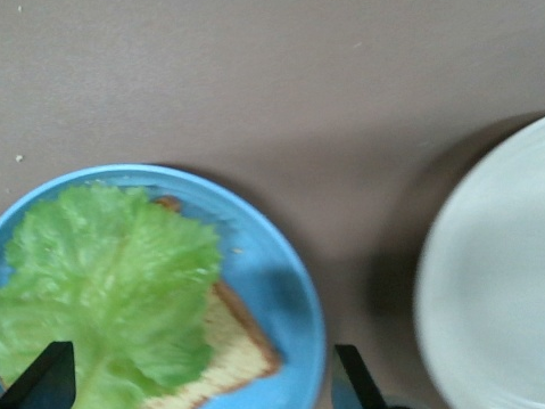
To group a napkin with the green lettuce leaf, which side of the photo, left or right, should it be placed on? left
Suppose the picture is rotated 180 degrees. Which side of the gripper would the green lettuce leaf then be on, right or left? right
